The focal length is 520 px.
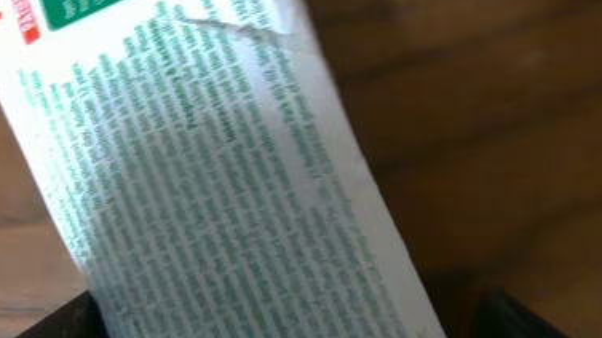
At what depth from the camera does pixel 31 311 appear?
111mm

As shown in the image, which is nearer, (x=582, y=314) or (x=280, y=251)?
(x=280, y=251)

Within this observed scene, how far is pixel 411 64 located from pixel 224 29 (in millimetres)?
42

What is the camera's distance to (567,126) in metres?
0.097

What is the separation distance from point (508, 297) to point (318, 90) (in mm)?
50

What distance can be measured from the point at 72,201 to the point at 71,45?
23mm

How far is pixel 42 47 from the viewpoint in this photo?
0.250 feet

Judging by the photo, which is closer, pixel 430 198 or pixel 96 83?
pixel 96 83

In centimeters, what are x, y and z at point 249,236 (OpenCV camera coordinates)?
(-0.7, 0.9, 7.3)

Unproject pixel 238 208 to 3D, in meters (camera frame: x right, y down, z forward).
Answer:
(-0.009, 0.005, 0.073)

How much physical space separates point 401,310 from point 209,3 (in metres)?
0.050

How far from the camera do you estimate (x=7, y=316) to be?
0.112 m

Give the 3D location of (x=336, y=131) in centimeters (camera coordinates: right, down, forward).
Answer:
(0.5, -0.5, 7.1)

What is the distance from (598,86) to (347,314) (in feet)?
0.214

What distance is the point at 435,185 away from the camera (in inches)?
3.95

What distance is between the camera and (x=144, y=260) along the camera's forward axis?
2.98 inches

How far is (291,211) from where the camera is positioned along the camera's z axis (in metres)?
0.072

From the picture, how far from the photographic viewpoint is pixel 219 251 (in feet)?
0.242

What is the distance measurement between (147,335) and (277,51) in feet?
0.149

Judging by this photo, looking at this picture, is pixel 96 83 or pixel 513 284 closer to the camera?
pixel 96 83

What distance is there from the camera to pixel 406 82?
0.100 meters
